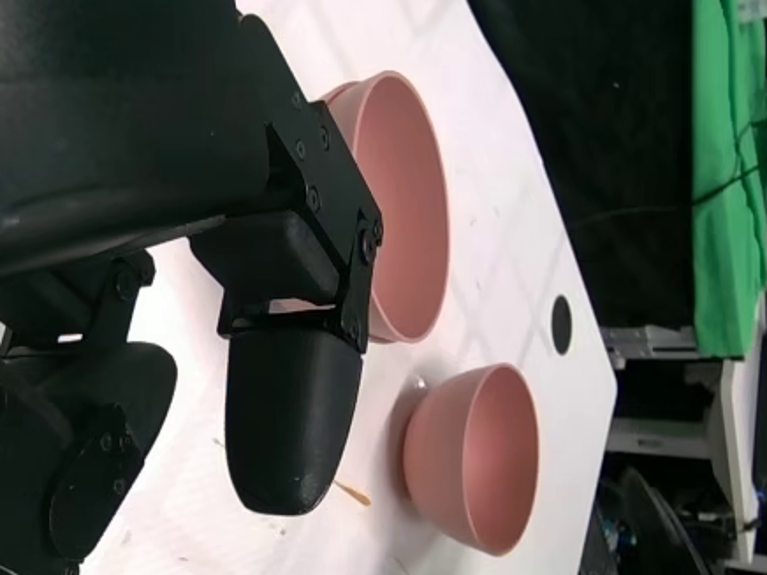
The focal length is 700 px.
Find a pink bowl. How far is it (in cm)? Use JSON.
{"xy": [481, 449], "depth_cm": 48.6}
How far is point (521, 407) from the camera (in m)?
0.465
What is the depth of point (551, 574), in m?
0.658
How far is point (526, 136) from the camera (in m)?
0.624
